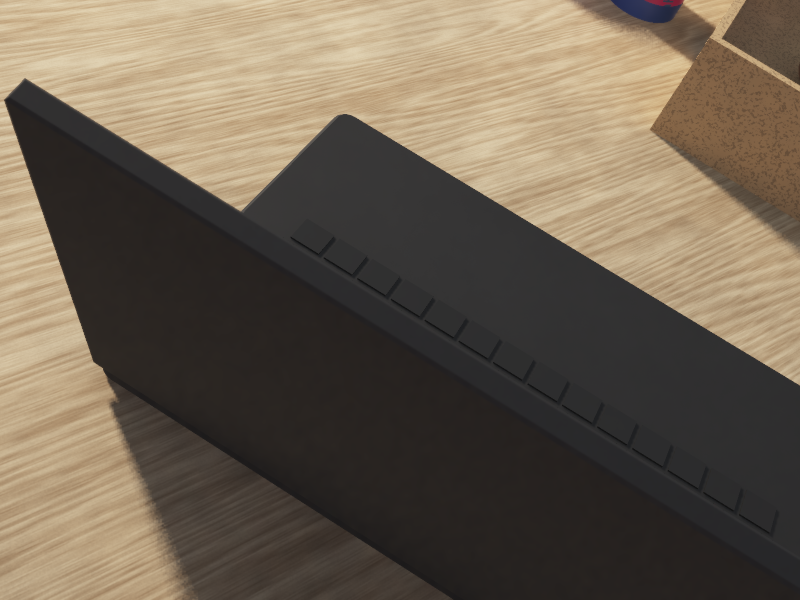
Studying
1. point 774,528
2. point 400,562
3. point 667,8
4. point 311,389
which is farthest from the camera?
point 667,8

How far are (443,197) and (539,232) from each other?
5.5 cm

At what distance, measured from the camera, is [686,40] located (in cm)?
76.9

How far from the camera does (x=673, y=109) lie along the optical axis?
2.191 feet

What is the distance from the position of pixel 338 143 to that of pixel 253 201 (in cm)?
6.9

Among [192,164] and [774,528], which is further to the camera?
[192,164]

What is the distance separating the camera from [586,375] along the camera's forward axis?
0.517m

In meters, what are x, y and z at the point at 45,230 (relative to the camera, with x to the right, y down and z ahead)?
(-0.162, -0.032, 0.485)

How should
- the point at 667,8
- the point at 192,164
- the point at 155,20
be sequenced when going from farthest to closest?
the point at 667,8 > the point at 155,20 > the point at 192,164

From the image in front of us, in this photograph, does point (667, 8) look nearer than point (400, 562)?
No

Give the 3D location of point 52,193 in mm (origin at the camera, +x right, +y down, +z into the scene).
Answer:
(-98, -30, 299)

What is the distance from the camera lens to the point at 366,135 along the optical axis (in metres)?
0.576

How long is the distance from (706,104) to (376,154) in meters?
0.223

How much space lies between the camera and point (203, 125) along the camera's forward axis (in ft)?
1.835

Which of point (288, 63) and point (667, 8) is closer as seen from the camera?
point (288, 63)

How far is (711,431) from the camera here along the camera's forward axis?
20.45 inches

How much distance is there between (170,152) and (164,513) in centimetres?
20.2

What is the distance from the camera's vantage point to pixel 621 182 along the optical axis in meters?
0.640

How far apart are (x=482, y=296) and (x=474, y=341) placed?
3.1 cm

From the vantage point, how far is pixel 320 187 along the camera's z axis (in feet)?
1.773

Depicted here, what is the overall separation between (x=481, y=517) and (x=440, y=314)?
0.193 meters

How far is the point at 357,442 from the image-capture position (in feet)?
1.093

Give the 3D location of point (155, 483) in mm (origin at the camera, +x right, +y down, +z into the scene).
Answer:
(-97, 73, 424)
